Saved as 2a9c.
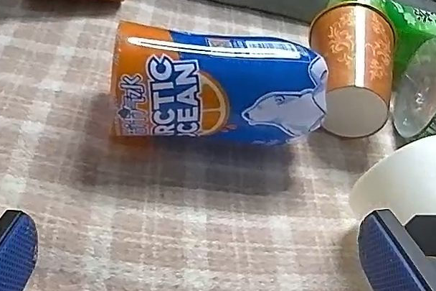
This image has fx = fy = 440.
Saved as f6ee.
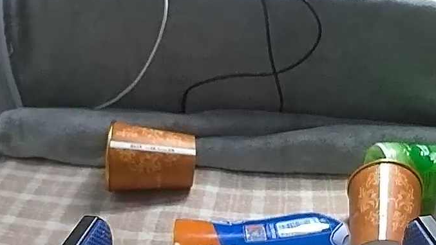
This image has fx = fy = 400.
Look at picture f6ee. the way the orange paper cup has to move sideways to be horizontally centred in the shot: right.
